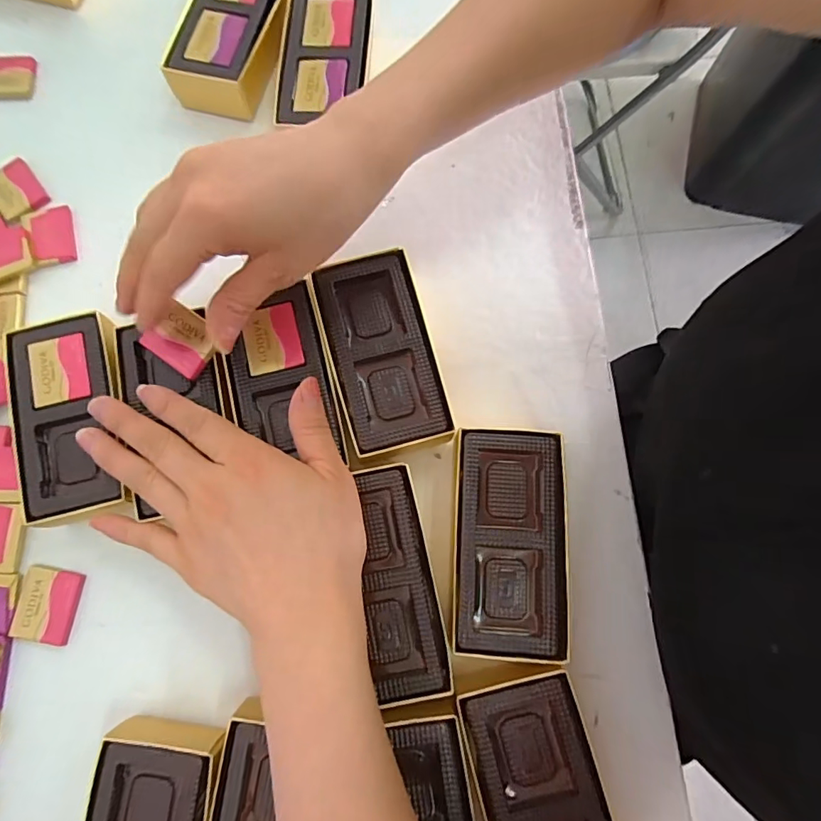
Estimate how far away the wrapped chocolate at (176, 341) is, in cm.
27.3
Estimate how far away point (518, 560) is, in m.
0.250
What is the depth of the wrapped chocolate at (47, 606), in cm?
27.9
